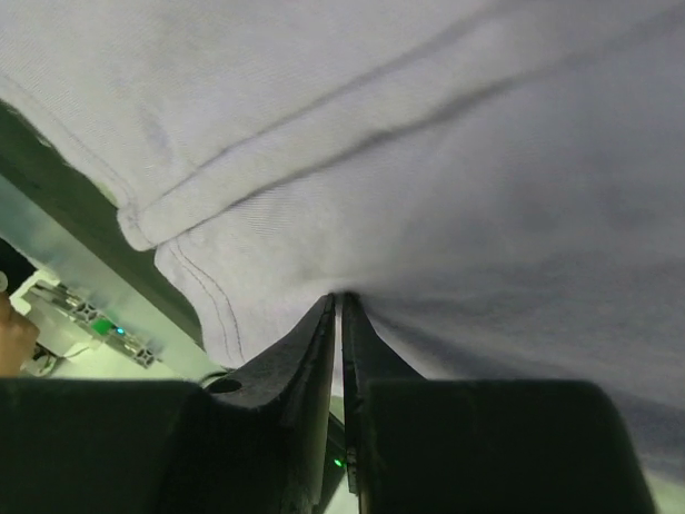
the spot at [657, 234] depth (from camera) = 8 centimetres.
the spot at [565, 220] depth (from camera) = 9 centimetres.
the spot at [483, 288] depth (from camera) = 12 centimetres.
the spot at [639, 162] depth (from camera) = 7 centimetres.
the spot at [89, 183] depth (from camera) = 22 centimetres.
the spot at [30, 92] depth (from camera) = 18 centimetres.
